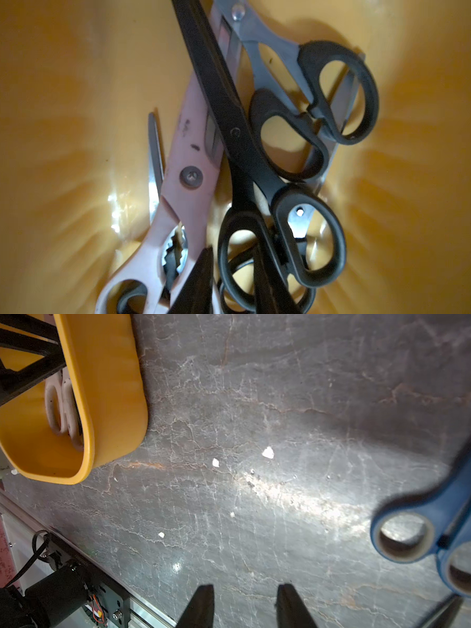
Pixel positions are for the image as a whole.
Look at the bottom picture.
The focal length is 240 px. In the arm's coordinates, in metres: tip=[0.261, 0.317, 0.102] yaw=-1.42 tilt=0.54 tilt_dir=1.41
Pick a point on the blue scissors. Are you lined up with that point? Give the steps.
Blue scissors: pixel (457, 520)
Where the gripper would land: (305, 506)
Offset right in the image ≈ 0.081 m
Offset up in the image ≈ 0.013 m (measured in the arm's xy plane; from this camera angle, the point appears below the landing spot)
Image right, in the arm's axes = (cos(yaw), sin(yaw)) = (cos(-1.42), sin(-1.42)) = (0.150, -0.989)
Image up, in the arm's axes = (-sin(yaw), cos(yaw)) = (0.989, 0.150)
Move = offset right × image right + offset up × image up = 0.081 × (0.150, -0.989) + 0.013 × (0.989, 0.150) = (0.025, -0.078) m
New position = tip + move = (0.261, 0.317) + (0.025, -0.078) = (0.286, 0.239) m
Distance to move = √(0.025² + (-0.078)²) = 0.082 m
Lined up (within 0.02 m)? 0.082 ≥ 0.02, so no
